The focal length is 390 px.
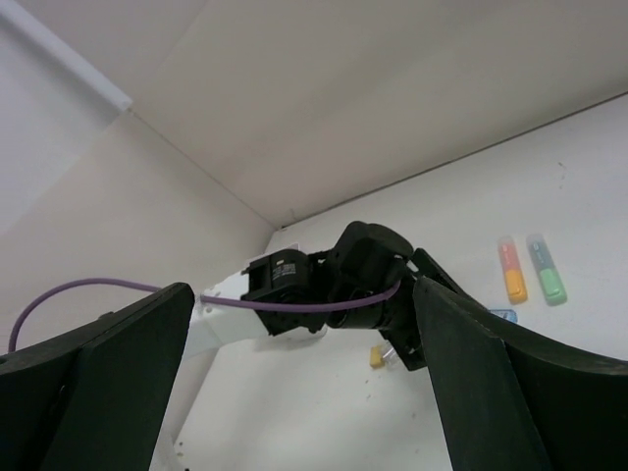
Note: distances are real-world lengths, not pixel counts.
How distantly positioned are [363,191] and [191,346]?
72.6cm

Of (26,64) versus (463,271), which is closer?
(463,271)

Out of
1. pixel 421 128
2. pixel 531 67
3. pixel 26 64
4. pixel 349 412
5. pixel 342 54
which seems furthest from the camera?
pixel 26 64

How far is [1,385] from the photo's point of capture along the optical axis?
61 millimetres

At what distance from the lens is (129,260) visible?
37.77 inches

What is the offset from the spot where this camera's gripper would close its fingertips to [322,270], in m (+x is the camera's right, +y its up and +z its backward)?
(0.012, -0.015, -0.267)

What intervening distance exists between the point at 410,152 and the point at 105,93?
82.5 centimetres

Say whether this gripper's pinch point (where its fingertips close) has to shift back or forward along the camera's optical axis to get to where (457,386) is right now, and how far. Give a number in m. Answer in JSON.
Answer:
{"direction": "back", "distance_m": 0.045}

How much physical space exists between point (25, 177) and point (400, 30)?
851 millimetres

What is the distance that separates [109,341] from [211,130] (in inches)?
40.27

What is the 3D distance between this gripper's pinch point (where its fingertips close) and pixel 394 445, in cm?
47.7

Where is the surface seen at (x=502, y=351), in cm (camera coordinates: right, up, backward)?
(3.8, -2.3, -7.9)

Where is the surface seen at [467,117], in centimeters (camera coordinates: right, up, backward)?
(30.6, 24.5, -77.8)

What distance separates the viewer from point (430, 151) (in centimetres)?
87.2

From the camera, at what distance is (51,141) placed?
91.3 cm

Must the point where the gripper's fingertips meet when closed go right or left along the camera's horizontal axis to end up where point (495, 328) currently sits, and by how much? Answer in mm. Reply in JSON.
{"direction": "right", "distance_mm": 48}

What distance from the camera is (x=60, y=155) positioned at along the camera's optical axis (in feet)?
3.014

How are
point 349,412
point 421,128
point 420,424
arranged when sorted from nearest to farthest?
1. point 420,424
2. point 349,412
3. point 421,128

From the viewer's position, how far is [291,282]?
1.242ft

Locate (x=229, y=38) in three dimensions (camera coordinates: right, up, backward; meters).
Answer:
(-0.181, 0.416, -0.802)

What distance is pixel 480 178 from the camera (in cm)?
75.2

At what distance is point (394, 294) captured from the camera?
399 mm

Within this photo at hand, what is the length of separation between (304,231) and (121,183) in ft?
1.652

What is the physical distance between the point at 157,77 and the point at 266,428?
2.756 ft

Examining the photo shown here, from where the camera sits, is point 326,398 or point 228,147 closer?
point 326,398

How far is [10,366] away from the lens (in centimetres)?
7.1

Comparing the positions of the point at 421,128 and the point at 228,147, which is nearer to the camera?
the point at 421,128
